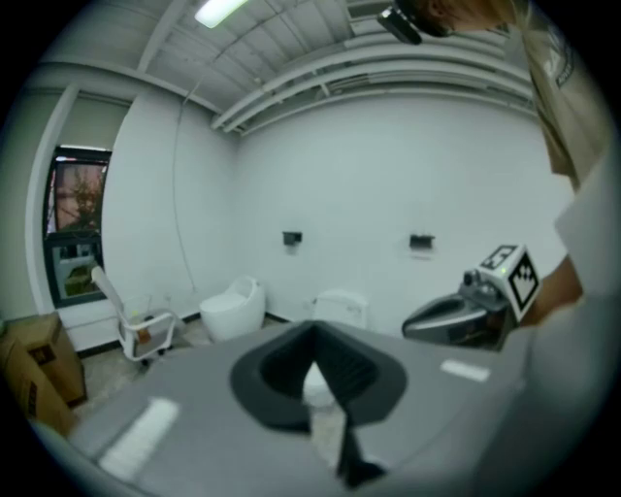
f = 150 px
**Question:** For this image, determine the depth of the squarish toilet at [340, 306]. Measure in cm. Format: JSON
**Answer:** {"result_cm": 98.6}

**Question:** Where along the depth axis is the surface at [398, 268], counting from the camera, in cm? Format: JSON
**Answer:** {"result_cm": 106.4}

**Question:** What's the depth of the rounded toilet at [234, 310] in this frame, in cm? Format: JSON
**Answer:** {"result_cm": 113.1}

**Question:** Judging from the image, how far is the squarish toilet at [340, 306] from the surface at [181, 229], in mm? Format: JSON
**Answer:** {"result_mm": 1778}

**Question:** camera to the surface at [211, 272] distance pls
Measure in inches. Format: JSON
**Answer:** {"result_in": 65.2}

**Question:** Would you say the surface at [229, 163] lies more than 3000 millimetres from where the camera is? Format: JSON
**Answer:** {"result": false}

